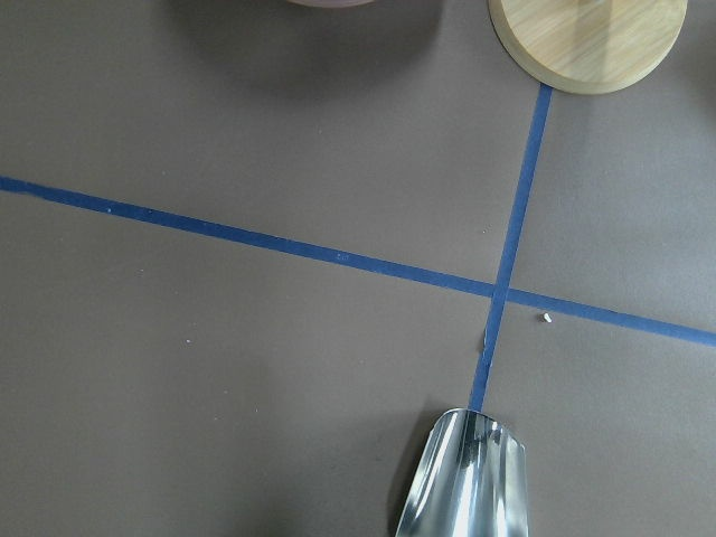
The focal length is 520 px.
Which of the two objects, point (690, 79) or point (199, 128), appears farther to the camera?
point (690, 79)

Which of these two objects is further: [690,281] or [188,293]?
[690,281]

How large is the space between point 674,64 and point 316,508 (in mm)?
428

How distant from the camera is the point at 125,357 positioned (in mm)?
365

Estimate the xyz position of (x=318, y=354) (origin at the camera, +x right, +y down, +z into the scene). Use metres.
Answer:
(-0.030, 0.063, 0.375)

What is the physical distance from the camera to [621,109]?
39.0 centimetres

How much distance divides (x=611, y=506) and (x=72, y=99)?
494 mm

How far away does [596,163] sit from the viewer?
38.9 centimetres

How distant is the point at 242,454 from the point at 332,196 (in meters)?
0.197

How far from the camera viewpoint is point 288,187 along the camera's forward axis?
14.68 inches

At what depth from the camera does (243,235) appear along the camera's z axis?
0.371 meters

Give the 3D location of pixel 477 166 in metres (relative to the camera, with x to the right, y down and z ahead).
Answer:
(0.087, -0.074, 0.382)

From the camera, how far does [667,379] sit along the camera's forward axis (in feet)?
1.290

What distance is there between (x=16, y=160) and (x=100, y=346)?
5.59 inches

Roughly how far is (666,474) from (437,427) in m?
0.185

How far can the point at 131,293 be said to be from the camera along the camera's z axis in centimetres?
36.5

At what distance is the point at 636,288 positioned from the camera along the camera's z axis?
391 millimetres

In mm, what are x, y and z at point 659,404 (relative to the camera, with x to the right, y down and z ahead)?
(228, 105, 393)

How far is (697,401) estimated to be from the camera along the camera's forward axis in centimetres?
39.5

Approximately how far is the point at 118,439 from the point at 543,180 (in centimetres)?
36.0
